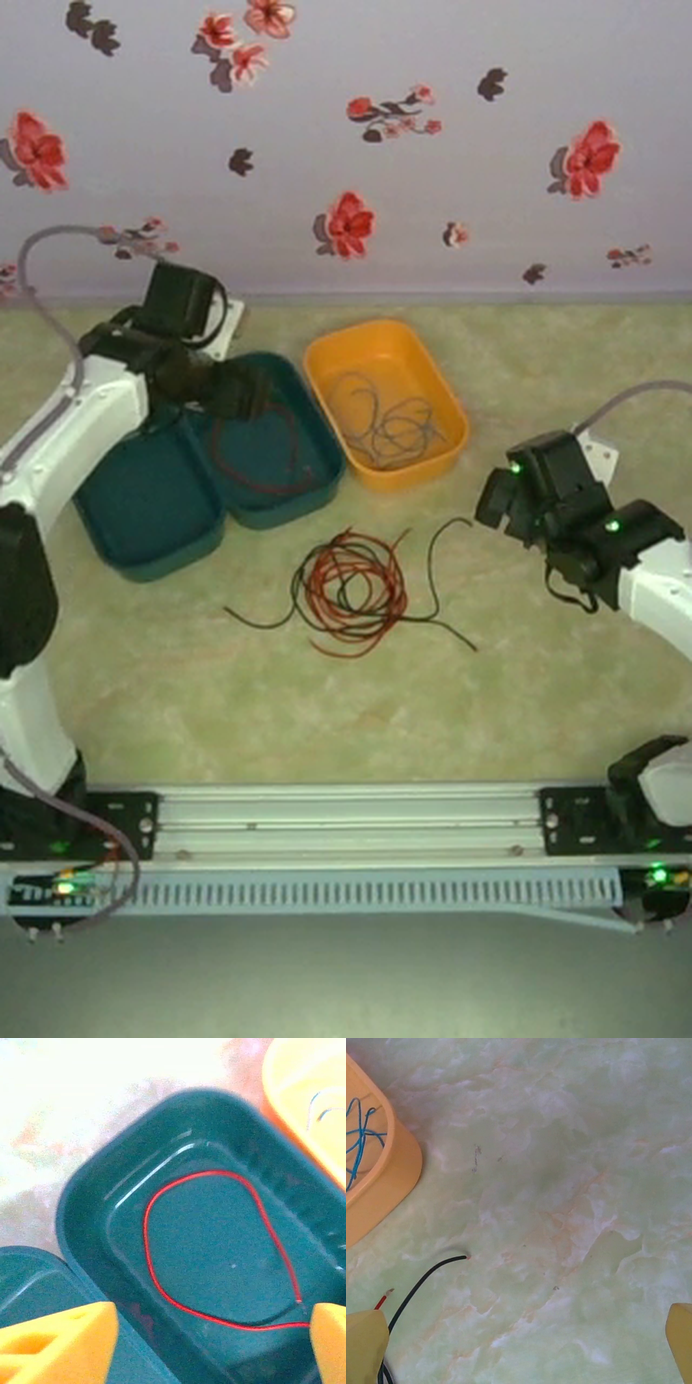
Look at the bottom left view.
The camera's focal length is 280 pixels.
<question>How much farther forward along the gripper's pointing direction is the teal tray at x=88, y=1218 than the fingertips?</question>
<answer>Around 11.1 centimetres forward.</answer>
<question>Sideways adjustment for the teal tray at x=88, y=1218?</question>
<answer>Something like 9.5 centimetres left.</answer>
